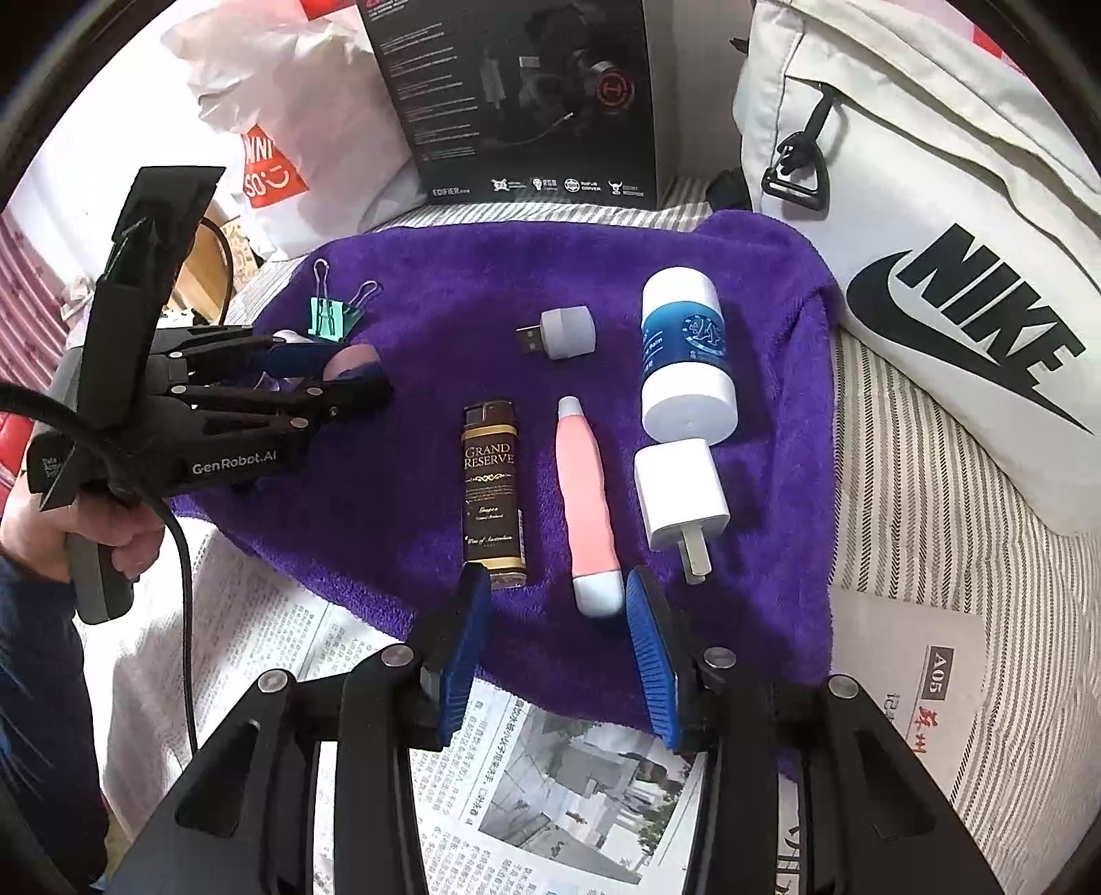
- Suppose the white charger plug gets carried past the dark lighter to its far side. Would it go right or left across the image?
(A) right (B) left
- (B)
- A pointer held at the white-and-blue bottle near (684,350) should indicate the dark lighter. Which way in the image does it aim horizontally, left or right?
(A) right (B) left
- (B)
